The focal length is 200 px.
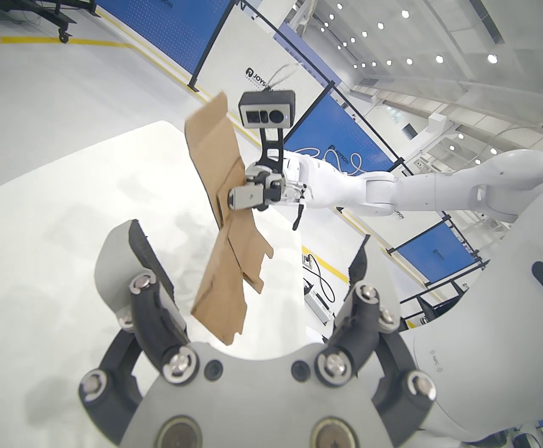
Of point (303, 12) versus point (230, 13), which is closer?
point (230, 13)

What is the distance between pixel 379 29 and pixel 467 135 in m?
3.08

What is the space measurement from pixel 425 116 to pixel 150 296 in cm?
654.2

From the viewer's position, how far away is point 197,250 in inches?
16.01

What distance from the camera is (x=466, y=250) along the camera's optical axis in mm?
3216

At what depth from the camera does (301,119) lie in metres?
2.70

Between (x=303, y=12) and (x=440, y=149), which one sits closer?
(x=303, y=12)

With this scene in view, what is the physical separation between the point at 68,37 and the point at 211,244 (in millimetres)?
2507

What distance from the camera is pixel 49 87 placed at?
3.810ft

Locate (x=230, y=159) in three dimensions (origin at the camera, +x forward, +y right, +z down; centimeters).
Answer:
(19.8, -2.8, -6.7)

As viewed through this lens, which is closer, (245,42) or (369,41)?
(245,42)

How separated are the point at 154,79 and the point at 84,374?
2826 mm

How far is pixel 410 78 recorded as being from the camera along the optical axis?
4.67m

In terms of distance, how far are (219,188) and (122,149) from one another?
379 mm

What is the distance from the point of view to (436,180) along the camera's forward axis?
431 mm

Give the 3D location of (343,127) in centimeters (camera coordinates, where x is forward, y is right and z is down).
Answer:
(265.9, 112.1, -133.9)

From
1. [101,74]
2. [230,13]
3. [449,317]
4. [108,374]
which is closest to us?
[108,374]

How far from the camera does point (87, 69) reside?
1514 mm

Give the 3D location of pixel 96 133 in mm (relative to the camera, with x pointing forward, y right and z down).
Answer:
(1203, -1015, -588)

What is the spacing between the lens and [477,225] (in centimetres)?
394.6

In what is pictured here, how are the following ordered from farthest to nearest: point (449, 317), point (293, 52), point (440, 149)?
point (440, 149) → point (293, 52) → point (449, 317)

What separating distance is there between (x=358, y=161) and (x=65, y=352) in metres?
3.35

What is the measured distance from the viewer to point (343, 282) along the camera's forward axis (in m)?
2.01
